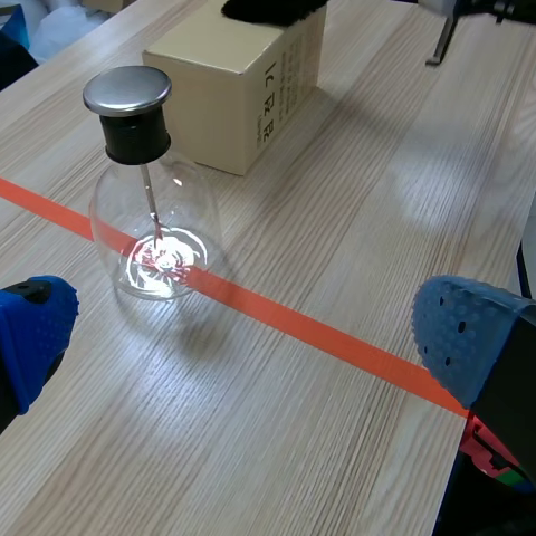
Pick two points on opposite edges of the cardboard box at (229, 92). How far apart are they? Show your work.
True span ≈ 12.6 cm
Edge pixels: (223, 170), (235, 21)
Apparent span = √((235 − 223)² + (170 − 21)²) = 149 px
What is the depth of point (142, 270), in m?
0.316
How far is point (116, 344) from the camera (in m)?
0.320
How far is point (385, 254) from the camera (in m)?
0.345
